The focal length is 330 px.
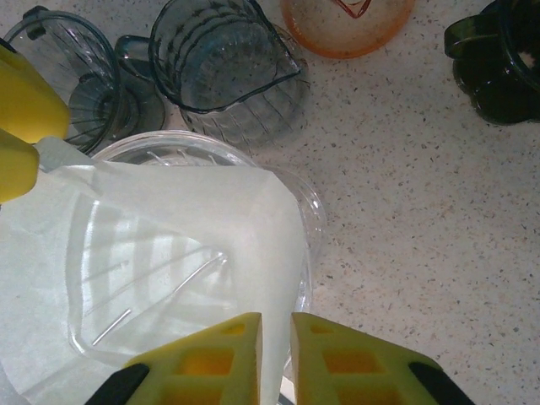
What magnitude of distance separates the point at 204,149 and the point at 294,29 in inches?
8.16

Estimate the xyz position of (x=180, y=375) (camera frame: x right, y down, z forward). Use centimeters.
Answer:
(-1.7, 3.1, 6.0)

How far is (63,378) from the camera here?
0.405 feet

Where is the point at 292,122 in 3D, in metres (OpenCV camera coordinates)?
(0.018, -0.071, 0.281)

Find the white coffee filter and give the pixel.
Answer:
(169, 228)

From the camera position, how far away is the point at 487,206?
0.26m

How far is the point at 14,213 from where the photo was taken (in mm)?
109

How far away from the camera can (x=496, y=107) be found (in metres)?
0.24

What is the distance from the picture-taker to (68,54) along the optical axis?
255 mm

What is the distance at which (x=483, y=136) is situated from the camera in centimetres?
25.5

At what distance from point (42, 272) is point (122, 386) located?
8.6 centimetres

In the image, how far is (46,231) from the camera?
117mm

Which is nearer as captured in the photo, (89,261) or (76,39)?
(89,261)

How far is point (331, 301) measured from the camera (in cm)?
28.1

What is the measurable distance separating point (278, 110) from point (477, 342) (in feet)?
0.82

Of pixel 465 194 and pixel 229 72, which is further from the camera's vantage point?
pixel 229 72

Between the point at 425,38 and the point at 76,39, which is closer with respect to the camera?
the point at 76,39

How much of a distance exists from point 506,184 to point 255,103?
21.2 centimetres
